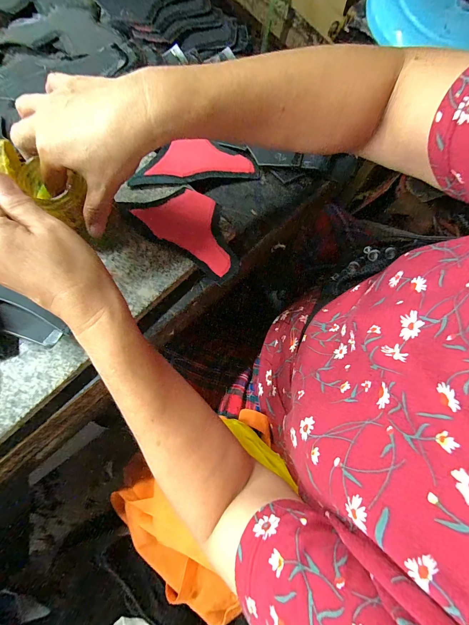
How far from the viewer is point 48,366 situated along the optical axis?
304mm

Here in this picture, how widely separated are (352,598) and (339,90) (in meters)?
0.326

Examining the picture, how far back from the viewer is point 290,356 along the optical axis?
0.376m

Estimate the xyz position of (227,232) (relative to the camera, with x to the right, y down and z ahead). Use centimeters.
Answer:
(-0.8, -9.5, 33.7)

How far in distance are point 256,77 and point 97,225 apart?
178 millimetres

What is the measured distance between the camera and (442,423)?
16.0 centimetres

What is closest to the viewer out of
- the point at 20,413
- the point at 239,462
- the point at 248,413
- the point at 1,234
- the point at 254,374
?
the point at 1,234

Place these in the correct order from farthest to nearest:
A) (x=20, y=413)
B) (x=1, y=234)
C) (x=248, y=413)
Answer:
(x=248, y=413) > (x=20, y=413) > (x=1, y=234)

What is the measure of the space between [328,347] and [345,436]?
11.9cm

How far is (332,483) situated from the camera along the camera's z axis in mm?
193

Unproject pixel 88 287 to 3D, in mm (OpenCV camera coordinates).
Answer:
(-106, -18, 207)

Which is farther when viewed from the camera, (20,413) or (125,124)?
(20,413)

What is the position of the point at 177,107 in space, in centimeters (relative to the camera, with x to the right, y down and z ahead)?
(-4.1, -14.6, 20.3)

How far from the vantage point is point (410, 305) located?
0.230 meters

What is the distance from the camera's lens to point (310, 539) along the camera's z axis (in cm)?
18.0

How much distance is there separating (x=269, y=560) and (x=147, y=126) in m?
0.303

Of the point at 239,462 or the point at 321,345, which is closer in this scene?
the point at 239,462

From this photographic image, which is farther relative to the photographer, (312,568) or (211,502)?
(211,502)

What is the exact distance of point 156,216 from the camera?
0.335m

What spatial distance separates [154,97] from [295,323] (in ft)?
0.970

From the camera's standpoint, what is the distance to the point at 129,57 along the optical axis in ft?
1.167

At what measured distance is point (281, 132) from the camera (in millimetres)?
244

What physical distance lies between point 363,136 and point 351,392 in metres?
0.224
